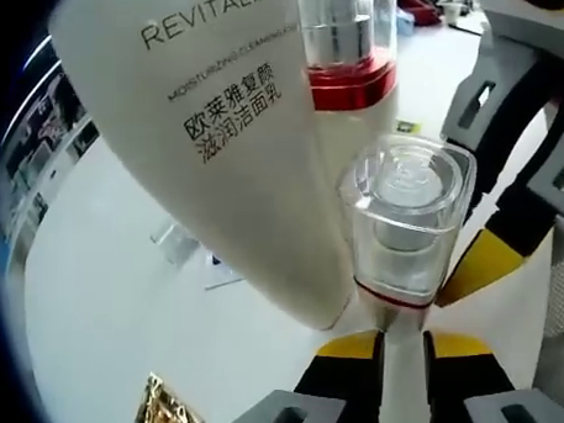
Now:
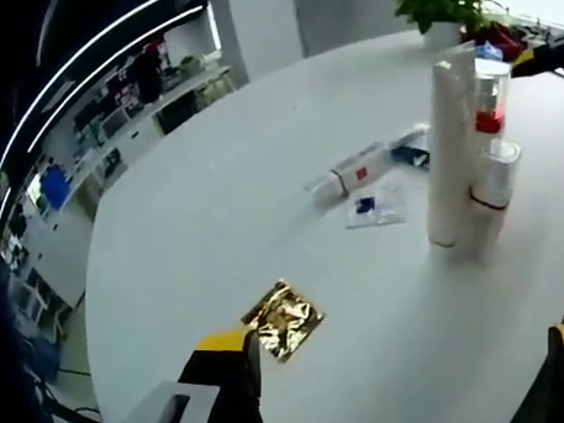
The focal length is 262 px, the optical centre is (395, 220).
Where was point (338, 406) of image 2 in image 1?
out of view
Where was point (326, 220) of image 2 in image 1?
[182, 279]
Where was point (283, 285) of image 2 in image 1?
[154, 381]
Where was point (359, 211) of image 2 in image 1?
[217, 261]
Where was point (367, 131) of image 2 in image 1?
hidden
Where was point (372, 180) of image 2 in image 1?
hidden
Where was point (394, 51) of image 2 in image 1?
hidden
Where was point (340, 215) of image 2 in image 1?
[196, 270]
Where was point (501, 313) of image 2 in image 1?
hidden
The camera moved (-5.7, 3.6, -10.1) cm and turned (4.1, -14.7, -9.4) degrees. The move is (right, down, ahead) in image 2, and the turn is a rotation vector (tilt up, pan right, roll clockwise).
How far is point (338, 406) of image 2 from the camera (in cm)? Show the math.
Match in image 1: out of view, so can't triangulate
Estimated depth: about 16.4 cm
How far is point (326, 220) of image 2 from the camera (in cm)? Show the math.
Match in image 1: (182, 279)
Lens distortion: too large to triangulate
Estimated depth: about 29.6 cm
